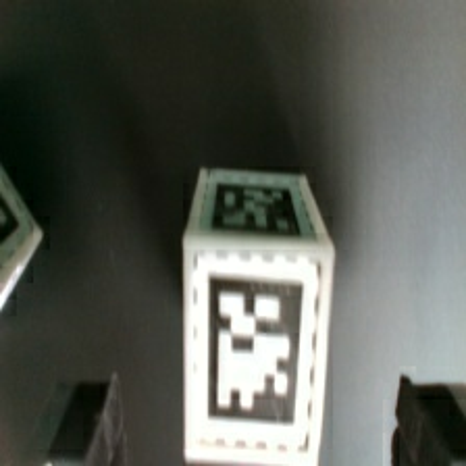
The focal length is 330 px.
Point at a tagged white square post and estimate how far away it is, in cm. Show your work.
Pixel: (259, 250)
Edges: (184, 314), (327, 321)
Size in pixels = sqrt((327 - 184)^2 + (321 - 314)^2) = 143 px
Physical size ≈ 3.0 cm
Distance = focal length * physical size / size in pixels = 330 * 3.0 / 143 = 6.9 cm
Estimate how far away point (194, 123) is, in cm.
9.1
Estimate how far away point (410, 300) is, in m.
0.102
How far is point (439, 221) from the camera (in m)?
0.097
